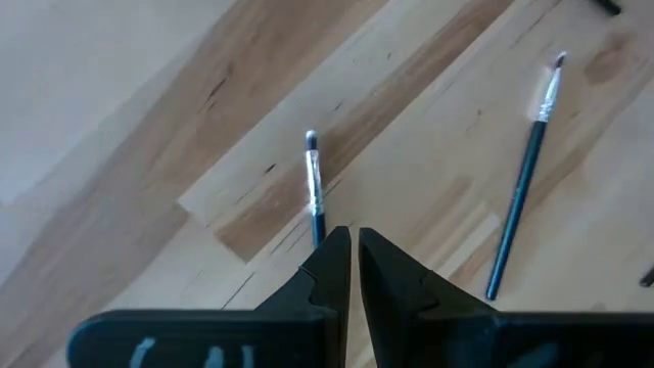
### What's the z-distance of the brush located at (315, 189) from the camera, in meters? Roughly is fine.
0.16 meters.

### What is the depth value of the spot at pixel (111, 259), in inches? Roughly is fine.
6 inches.

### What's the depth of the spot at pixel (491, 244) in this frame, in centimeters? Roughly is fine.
19 centimeters.

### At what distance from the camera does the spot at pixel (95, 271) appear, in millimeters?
144 millimeters.

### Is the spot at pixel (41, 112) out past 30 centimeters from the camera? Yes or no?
No.

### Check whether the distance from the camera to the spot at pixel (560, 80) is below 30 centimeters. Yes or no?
Yes.

